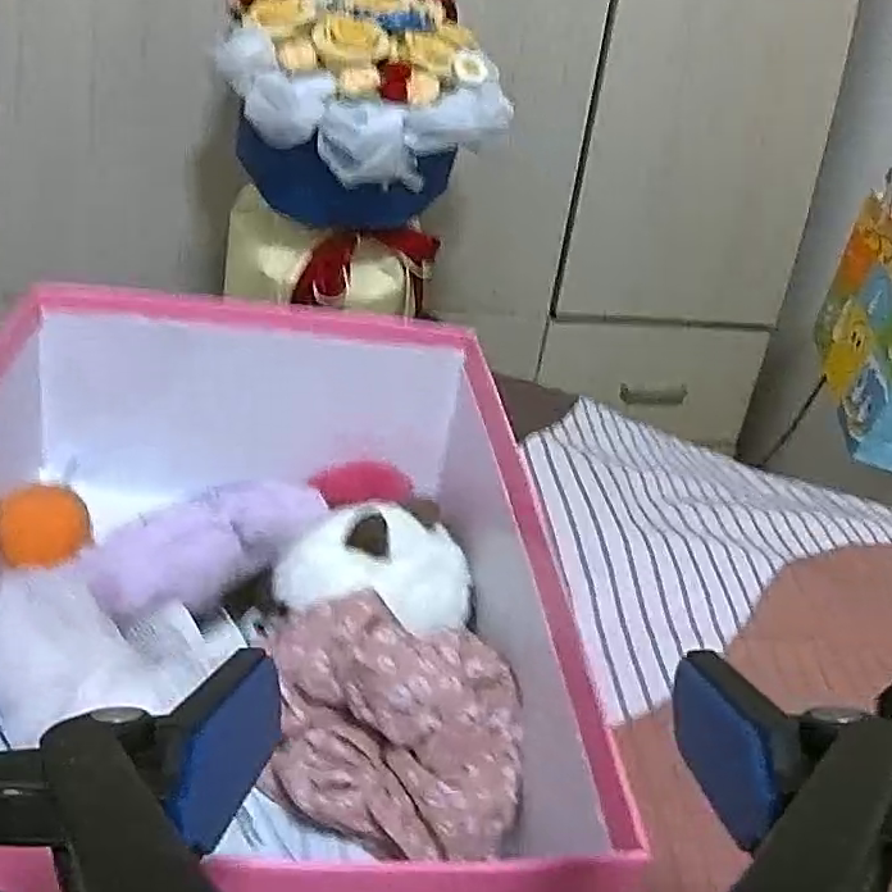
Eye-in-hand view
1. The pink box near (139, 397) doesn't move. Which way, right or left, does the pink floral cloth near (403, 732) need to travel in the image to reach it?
left
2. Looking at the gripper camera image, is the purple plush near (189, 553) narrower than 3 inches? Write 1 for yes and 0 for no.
1
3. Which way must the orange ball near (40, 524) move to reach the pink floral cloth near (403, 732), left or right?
right
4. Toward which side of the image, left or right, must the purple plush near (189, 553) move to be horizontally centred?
right
